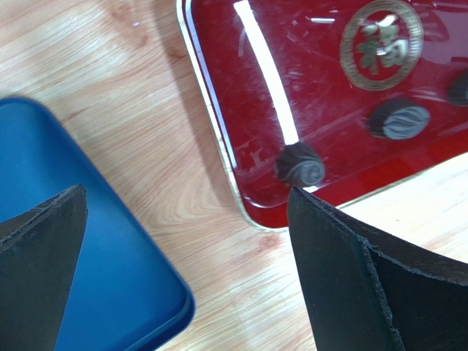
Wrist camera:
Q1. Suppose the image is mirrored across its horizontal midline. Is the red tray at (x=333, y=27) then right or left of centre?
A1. right

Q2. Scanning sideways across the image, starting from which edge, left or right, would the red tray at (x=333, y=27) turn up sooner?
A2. right

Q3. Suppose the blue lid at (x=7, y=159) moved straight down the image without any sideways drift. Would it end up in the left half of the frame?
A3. yes

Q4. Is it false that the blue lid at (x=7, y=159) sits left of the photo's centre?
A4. no

